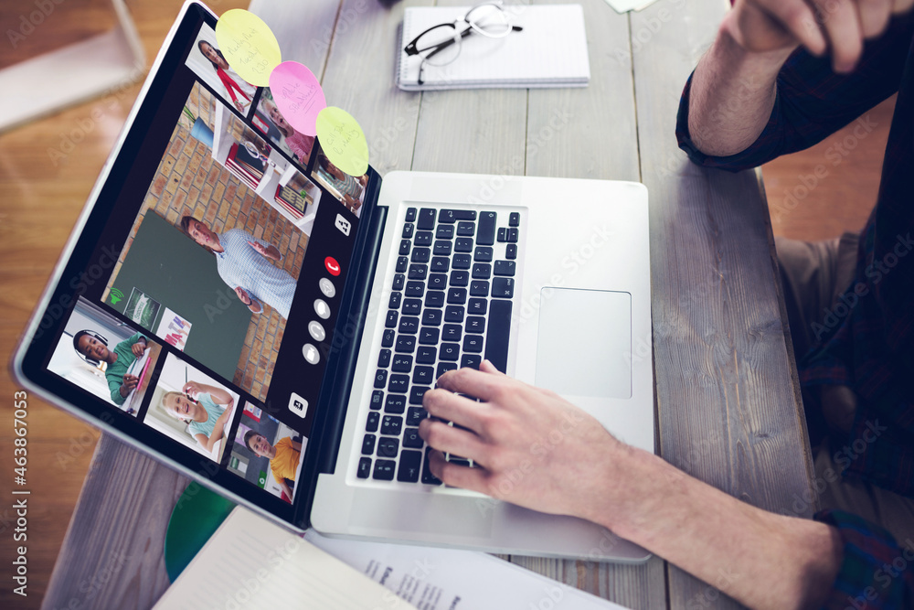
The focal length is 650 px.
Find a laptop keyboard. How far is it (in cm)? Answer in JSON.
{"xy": [436, 328], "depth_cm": 61.4}
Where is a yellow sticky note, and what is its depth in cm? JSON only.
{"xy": [248, 46], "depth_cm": 56.3}
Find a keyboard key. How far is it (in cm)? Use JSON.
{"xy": [498, 333], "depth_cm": 60.7}
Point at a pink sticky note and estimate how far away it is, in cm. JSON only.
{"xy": [297, 96], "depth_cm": 59.6}
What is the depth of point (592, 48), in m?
0.779
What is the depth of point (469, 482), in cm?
52.7
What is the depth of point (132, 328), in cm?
45.1
